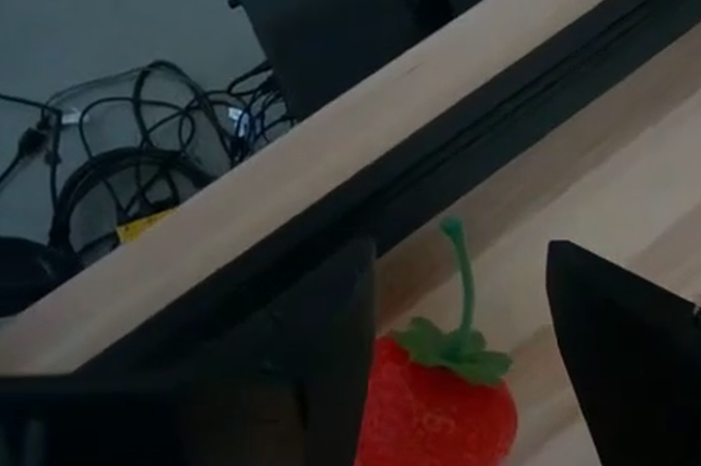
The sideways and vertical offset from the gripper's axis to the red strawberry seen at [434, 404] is 0.005 m left and 0.039 m down.
